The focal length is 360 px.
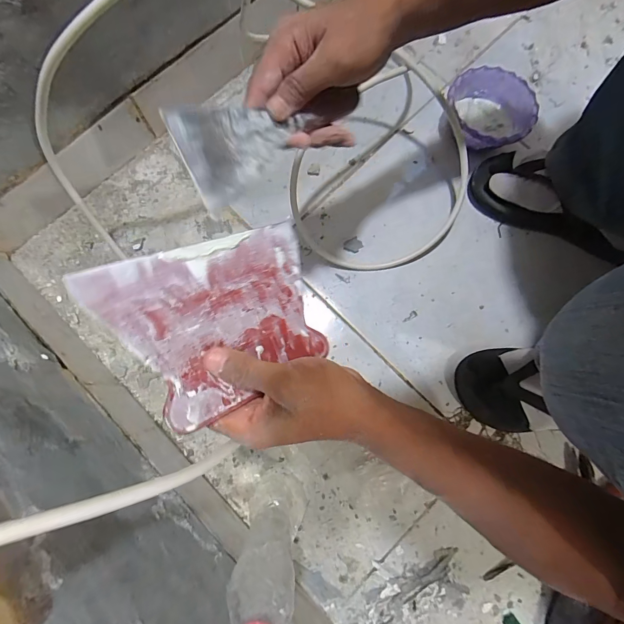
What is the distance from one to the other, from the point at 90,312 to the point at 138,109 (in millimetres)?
409

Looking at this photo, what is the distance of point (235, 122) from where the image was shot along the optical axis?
0.264m

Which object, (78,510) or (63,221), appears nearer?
(78,510)

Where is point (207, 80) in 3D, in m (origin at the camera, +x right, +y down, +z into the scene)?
(-0.161, -0.357, 0.559)

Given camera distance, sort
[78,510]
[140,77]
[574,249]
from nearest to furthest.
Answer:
[78,510], [140,77], [574,249]

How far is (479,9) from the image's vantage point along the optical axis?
0.993 ft

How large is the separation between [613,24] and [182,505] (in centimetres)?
95.7

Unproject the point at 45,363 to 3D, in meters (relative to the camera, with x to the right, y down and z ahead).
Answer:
(-0.280, 0.054, 0.380)

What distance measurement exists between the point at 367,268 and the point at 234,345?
31.0 cm

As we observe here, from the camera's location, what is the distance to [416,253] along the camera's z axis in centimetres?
52.1

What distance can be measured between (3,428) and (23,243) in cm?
39.2

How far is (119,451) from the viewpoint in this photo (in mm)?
364

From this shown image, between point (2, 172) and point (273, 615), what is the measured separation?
553 mm

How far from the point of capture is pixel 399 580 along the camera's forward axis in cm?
45.1

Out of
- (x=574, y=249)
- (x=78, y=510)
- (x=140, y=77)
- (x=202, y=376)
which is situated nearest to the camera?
(x=78, y=510)

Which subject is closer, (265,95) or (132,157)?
(265,95)

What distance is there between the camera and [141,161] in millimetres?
569

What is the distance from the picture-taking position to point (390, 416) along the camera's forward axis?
262 mm

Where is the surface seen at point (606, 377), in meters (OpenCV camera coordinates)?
(0.119, 0.027, 0.146)

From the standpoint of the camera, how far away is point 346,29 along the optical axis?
25.5cm

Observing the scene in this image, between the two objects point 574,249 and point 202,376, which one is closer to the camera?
point 202,376

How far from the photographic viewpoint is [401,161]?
1.870ft

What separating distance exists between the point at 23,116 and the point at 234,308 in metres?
0.373
